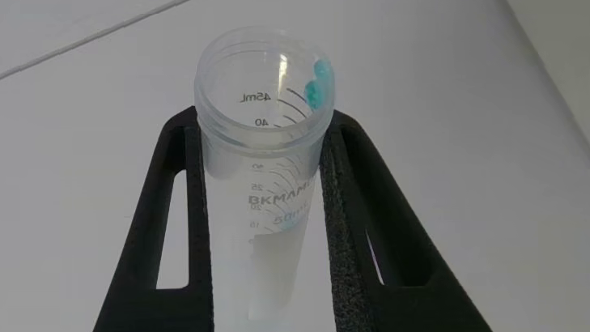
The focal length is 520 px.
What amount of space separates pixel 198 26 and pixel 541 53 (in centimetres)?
24.3

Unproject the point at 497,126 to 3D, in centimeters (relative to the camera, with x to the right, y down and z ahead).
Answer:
(13.5, -2.7, 37.4)

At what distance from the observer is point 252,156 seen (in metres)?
0.114

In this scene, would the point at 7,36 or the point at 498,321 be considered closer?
the point at 498,321

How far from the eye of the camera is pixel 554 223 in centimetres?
36.1

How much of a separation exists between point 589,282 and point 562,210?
4.6 centimetres

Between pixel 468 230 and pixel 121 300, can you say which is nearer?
pixel 121 300

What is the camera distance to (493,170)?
36.9 centimetres

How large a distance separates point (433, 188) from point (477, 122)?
0.180 feet

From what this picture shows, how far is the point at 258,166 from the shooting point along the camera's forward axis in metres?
0.117

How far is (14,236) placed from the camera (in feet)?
1.217

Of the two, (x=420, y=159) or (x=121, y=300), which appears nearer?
(x=121, y=300)

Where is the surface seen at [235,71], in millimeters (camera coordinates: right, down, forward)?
(-15, -24, 129)

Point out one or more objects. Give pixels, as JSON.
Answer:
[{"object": "near-empty tube", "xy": [263, 125]}]

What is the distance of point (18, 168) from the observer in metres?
0.380

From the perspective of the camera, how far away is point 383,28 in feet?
1.281

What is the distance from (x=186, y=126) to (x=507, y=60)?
0.319 m

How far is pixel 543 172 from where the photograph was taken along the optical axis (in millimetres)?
367
